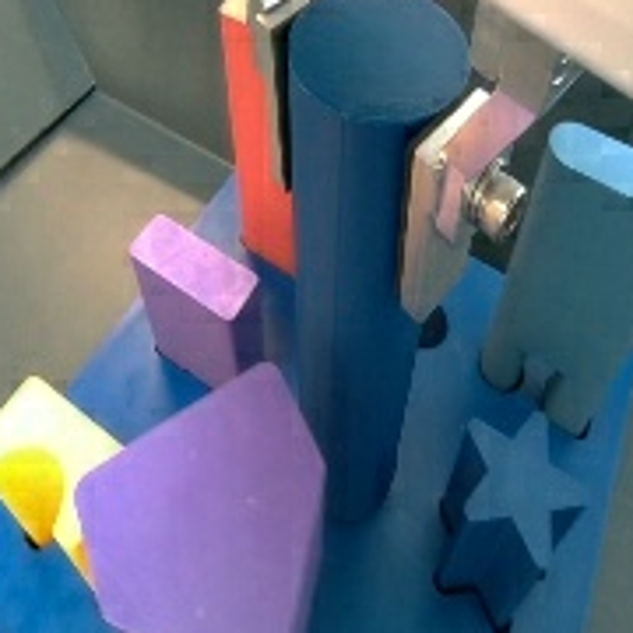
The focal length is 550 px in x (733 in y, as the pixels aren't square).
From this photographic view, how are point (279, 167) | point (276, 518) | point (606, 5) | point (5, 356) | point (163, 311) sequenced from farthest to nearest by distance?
1. point (5, 356)
2. point (163, 311)
3. point (279, 167)
4. point (276, 518)
5. point (606, 5)

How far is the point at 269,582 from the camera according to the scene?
116 mm

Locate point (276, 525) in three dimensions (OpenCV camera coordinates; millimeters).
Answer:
(-9, 35, 121)

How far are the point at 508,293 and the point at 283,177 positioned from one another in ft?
0.387

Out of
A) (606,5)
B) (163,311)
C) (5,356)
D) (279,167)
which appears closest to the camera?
(606,5)

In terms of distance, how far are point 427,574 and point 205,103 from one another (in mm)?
282

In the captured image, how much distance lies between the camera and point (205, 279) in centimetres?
21.9

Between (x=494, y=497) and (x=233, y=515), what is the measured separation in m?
0.096

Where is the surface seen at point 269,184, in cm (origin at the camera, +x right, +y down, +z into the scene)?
(-2.2, -4.6, 25.8)

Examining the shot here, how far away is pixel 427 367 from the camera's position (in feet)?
0.858

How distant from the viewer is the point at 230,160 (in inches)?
15.65

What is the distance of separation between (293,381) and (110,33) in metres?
0.272

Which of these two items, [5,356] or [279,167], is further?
[5,356]

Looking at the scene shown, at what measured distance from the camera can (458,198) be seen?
0.353 ft

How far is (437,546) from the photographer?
0.729 feet

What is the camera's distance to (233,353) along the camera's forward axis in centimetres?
22.1

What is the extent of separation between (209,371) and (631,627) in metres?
0.220

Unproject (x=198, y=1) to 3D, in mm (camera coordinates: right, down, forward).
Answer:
(-75, -150, 352)

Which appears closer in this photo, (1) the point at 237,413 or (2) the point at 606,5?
(2) the point at 606,5

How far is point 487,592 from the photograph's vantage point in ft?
0.670

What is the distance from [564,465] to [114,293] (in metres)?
0.265

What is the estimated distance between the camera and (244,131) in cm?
24.7

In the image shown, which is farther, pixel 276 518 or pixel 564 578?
pixel 564 578
